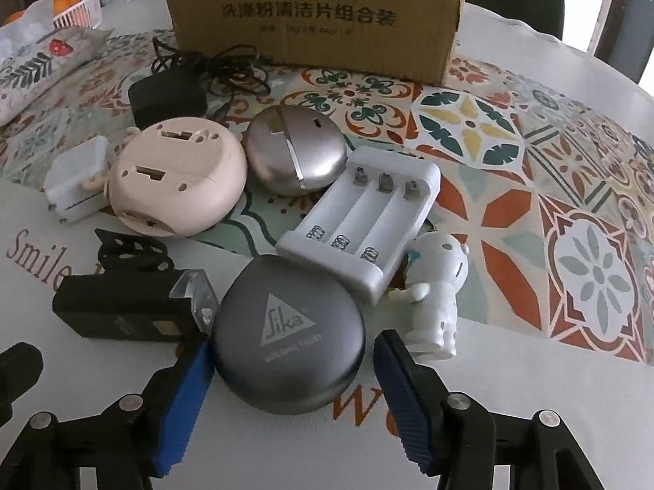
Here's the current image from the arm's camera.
By my estimate, the round grey Sika case is 10.2 cm from the camera.
For the round grey Sika case, the width is 5.0 cm.
The photo places the patterned cloth at (524, 146) at a depth of 18.6 cm.
